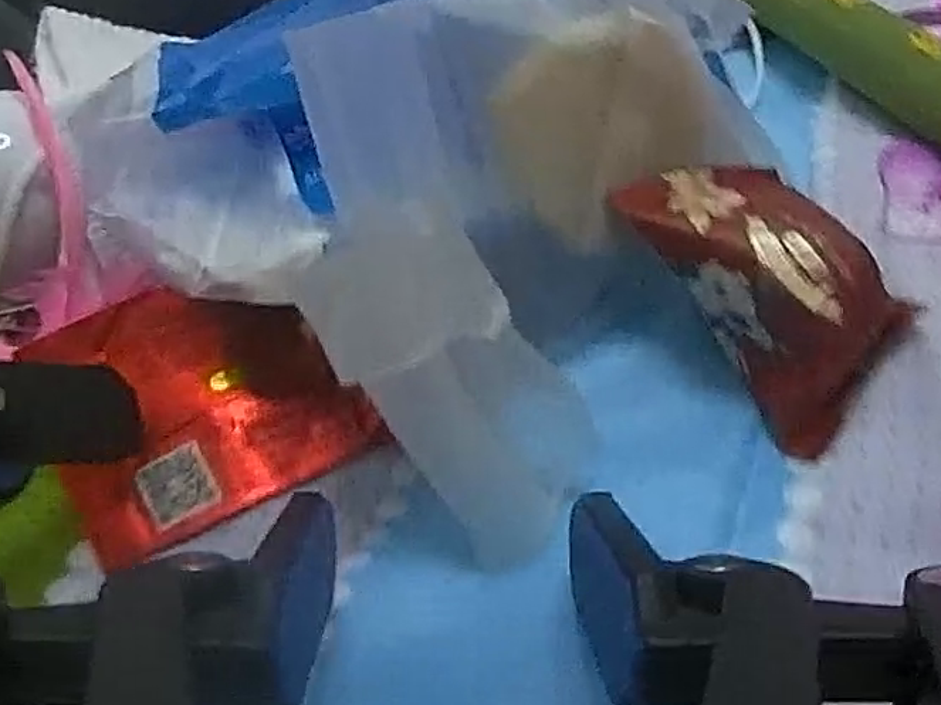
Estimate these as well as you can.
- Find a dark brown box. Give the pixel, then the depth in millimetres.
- I don't see a dark brown box.
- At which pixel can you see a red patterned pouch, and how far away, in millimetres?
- (x=772, y=270), 198 millimetres
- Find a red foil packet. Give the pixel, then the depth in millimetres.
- (x=219, y=426), 210 millimetres
